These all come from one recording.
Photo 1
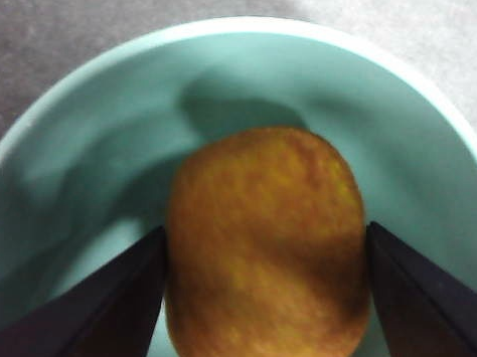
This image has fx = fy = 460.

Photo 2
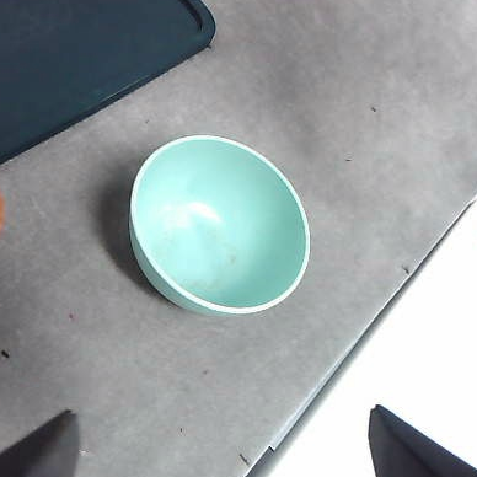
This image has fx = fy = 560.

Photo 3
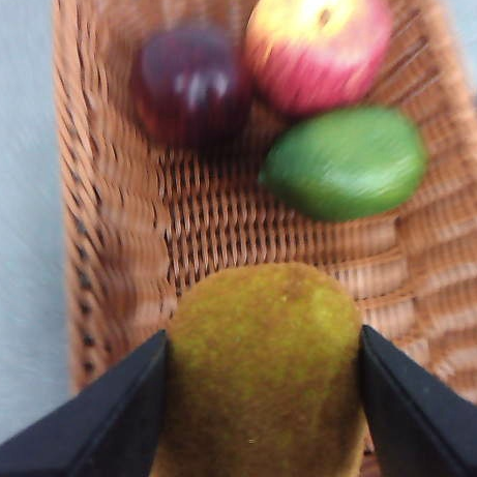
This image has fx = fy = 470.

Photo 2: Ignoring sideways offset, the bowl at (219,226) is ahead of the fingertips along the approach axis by 11.4 inches.
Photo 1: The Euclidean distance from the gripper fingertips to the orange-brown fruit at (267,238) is 1.0 inches.
